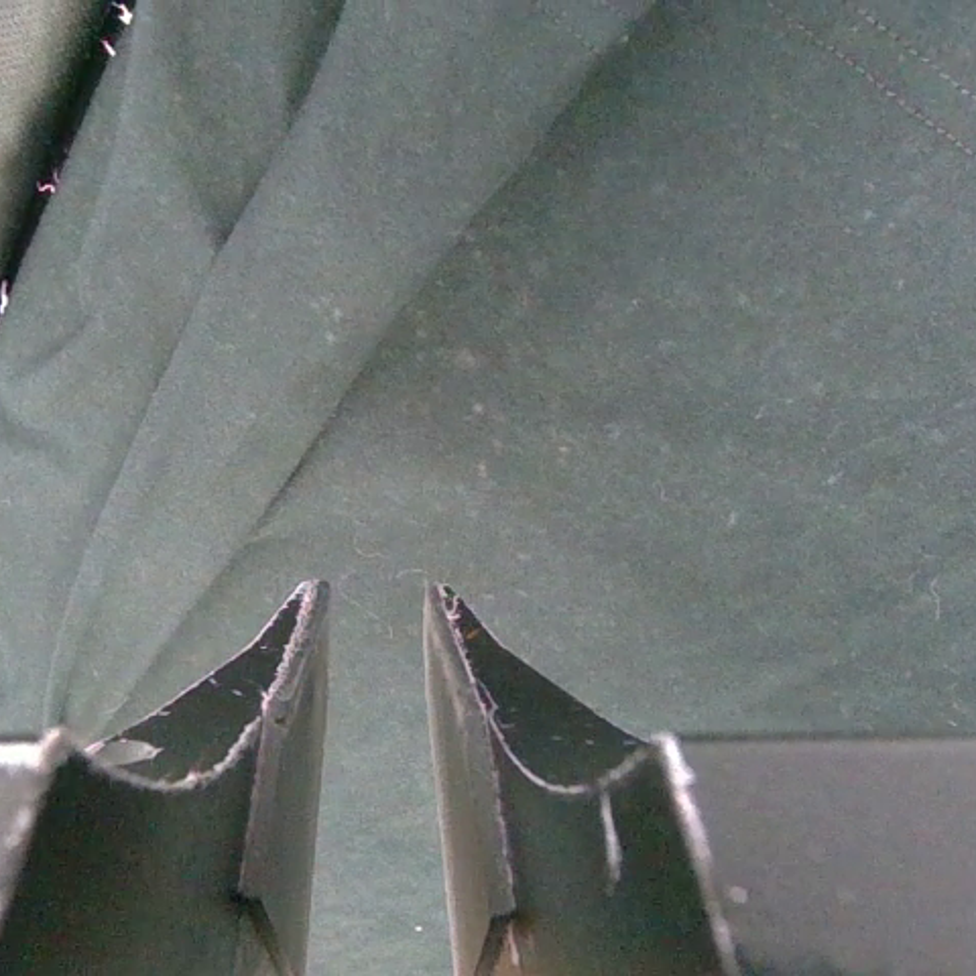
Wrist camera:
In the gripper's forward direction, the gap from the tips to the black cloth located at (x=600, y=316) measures 7 centimeters.
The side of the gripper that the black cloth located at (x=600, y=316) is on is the right.
